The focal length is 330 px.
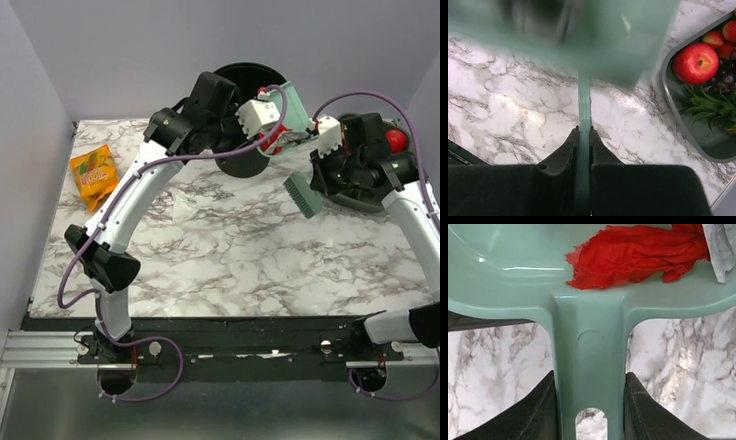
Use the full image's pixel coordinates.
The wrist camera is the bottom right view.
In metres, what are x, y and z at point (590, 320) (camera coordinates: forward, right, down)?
(0.117, 0.000, -0.004)

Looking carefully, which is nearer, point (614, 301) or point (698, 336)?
point (614, 301)

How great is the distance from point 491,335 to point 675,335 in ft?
0.98

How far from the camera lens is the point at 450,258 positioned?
0.405ft

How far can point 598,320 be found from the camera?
117 mm

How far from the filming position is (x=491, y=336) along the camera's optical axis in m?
0.55

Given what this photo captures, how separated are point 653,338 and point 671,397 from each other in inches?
3.31

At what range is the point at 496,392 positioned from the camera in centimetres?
55.0

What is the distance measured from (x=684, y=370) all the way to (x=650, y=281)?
0.34 metres

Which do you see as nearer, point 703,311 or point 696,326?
point 703,311

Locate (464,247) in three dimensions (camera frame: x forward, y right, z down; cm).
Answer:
(12.8, -4.8, -3.2)

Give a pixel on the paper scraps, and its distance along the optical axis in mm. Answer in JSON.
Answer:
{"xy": [631, 256], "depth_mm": 119}

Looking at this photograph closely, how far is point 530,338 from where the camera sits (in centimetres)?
52.5

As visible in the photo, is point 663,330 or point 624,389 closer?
point 624,389

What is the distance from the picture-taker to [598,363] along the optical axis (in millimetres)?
120

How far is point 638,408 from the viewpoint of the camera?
9.9 cm

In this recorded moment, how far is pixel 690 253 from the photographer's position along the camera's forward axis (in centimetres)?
11.7
